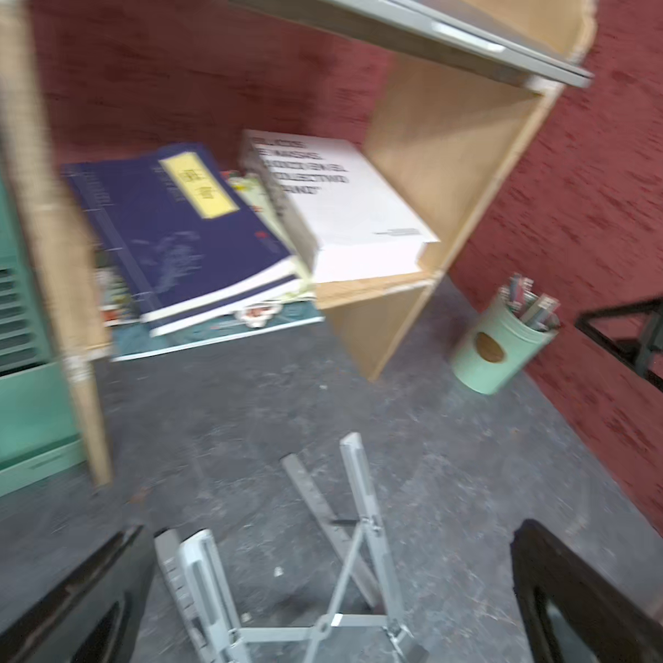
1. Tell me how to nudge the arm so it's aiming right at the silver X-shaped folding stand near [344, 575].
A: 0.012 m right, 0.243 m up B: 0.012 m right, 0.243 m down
B: 0.012 m right, 0.243 m down
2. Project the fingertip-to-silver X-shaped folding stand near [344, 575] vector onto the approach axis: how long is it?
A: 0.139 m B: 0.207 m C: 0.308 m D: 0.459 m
A: 0.139 m
